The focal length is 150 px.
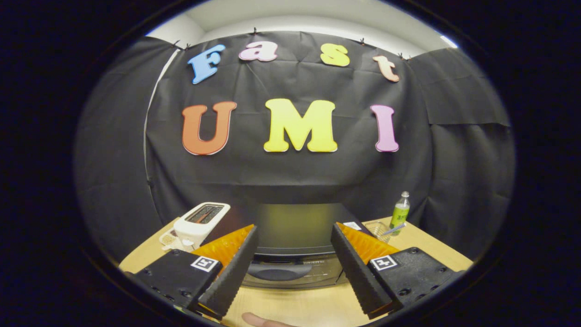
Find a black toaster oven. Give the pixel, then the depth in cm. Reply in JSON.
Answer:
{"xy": [294, 229], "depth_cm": 27.8}

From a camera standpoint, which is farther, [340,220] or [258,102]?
[258,102]

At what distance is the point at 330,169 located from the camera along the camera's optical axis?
2.253ft

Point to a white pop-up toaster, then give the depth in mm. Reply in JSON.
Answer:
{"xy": [201, 221], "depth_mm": 328}

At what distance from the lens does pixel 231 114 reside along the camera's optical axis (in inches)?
26.65

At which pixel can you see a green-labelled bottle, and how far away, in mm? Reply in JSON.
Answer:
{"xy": [400, 213], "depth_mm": 408}

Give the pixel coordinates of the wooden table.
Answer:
(296,306)

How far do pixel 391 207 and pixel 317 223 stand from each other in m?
0.67

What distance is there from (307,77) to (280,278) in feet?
3.03

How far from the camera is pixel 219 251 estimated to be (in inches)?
3.30

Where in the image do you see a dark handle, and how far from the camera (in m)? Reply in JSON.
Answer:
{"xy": [276, 272], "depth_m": 0.156}

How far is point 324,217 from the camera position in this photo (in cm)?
33.8

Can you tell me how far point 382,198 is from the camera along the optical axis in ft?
2.29

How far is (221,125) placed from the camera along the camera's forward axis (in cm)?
67.1

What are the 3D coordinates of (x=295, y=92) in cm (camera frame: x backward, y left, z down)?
(-70.7, -2.1, -42.1)

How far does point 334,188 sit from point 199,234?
0.59 m

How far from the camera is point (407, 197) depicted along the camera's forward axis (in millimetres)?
414

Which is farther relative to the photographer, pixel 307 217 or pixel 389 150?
pixel 389 150

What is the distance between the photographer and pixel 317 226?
29.2 centimetres

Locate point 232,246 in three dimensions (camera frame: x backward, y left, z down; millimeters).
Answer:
(-95, 46, 73)

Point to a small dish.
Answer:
(169, 239)

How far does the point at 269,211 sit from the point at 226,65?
3.139ft

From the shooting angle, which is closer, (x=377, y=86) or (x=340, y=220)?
(x=340, y=220)
